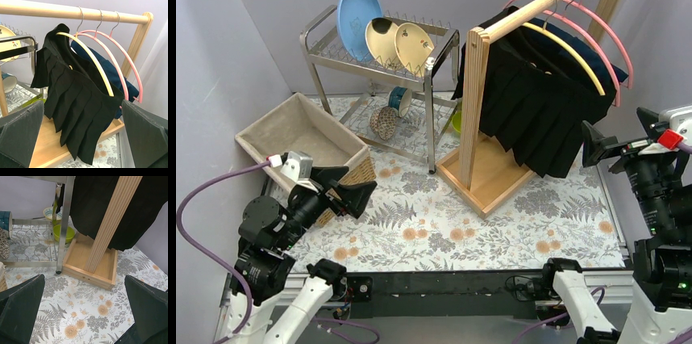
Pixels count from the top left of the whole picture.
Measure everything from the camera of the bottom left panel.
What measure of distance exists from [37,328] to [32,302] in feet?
1.212

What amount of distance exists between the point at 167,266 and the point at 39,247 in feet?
2.384

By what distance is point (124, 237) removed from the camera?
61.8 cm

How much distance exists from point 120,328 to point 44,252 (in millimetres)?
452

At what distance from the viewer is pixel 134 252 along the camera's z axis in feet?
2.732

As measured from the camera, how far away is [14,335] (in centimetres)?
8.8

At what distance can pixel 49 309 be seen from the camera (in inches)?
18.66

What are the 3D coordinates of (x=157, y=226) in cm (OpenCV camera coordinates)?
(42.5, -19.1, 78.2)

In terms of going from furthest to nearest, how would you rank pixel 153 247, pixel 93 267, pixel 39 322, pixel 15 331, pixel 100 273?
pixel 153 247 → pixel 100 273 → pixel 93 267 → pixel 39 322 → pixel 15 331

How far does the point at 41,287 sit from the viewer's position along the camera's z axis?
141 mm

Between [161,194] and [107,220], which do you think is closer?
[107,220]

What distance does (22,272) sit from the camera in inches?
21.13

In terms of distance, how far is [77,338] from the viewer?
0.438 meters

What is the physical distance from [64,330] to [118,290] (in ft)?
0.953

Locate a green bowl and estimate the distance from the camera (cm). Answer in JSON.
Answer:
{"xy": [70, 234], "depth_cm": 71.0}

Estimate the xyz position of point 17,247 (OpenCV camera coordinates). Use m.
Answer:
(-0.296, -0.055, 0.610)

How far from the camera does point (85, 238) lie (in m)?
0.775

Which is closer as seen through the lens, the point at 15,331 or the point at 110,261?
the point at 15,331
